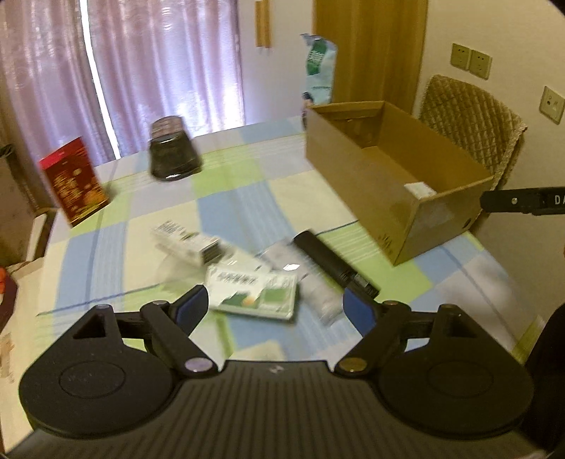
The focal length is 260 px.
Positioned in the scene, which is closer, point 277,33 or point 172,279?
point 172,279

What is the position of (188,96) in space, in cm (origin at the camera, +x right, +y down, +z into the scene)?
(-50.5, -73.7, 132.0)

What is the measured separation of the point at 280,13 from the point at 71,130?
125.8 cm

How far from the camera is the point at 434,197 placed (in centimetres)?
28.8

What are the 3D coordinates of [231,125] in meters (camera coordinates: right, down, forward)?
(-0.284, -0.623, 1.545)

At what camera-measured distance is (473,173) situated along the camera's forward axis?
1.218 feet

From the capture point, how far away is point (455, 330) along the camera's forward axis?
7.4cm

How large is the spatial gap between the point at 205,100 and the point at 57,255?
1263 mm

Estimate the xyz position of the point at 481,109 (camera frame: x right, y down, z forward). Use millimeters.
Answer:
(656, -371, 592)

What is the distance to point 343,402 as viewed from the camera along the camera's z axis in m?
0.047

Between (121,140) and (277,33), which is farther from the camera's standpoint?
(121,140)

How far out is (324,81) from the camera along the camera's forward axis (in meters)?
0.543

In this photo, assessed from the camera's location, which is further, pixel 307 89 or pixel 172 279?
pixel 307 89

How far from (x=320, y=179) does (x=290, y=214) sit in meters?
0.124

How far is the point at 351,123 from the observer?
1.827 feet

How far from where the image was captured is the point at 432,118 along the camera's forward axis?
0.788 metres

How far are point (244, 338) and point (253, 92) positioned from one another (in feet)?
4.201

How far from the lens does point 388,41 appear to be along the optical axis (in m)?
0.684

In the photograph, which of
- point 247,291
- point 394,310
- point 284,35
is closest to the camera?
point 394,310

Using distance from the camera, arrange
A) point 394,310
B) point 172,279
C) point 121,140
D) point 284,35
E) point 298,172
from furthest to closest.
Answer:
point 121,140 > point 284,35 > point 298,172 > point 172,279 > point 394,310

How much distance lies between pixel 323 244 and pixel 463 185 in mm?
299

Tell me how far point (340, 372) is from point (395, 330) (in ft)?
0.095

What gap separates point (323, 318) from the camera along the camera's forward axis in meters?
0.310
